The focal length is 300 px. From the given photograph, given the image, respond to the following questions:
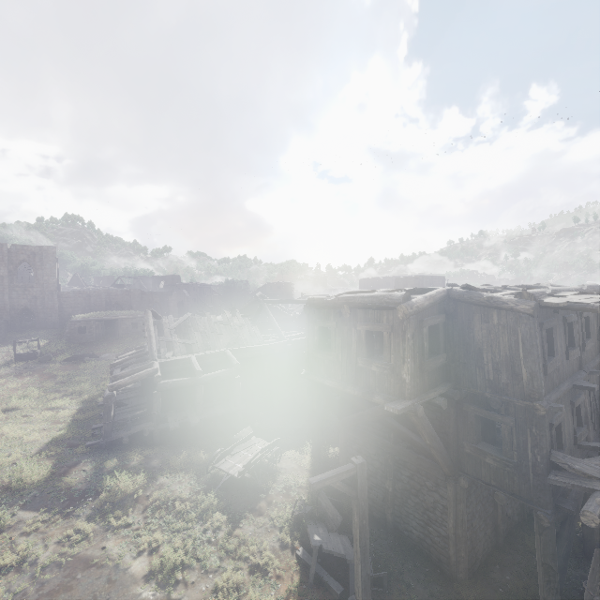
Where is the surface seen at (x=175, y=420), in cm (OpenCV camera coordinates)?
(-677, 657, 1636)

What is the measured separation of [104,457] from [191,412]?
4696 millimetres

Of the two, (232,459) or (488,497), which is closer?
(488,497)

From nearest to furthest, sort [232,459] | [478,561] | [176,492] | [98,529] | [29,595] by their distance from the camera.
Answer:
1. [29,595]
2. [478,561]
3. [98,529]
4. [176,492]
5. [232,459]

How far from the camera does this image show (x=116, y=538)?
10.4 m

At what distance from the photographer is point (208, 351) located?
22188 millimetres

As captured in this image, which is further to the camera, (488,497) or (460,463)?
(488,497)

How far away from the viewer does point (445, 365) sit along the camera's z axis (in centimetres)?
963

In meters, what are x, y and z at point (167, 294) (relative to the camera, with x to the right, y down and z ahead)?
(-29.54, -1.15, 66.81)

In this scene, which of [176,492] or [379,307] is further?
[176,492]

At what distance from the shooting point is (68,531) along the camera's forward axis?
10.4m

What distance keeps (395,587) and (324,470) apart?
5971mm

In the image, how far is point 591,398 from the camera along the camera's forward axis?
11.0m

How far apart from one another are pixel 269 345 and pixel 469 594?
630 inches

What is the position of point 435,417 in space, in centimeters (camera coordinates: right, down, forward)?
(451, 391, 998)

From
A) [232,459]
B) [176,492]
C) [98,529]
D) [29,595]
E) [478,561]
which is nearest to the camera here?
[29,595]

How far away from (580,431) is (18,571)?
18.2 m

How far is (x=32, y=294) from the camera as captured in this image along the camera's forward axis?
3875 cm

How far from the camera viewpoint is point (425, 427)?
342 inches

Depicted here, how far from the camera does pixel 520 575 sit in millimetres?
9844

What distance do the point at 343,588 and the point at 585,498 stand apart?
9.16m

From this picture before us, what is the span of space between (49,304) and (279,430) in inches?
1512

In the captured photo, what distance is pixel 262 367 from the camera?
71.5 feet
